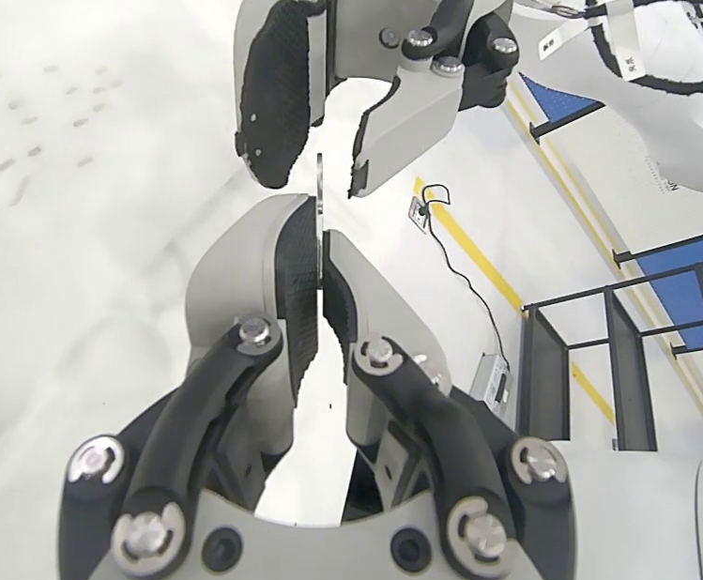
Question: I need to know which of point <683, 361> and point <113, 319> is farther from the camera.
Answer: Point <683, 361>.

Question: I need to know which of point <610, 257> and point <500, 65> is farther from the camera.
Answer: Point <610, 257>.

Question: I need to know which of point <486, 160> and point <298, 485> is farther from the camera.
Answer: Point <486, 160>.

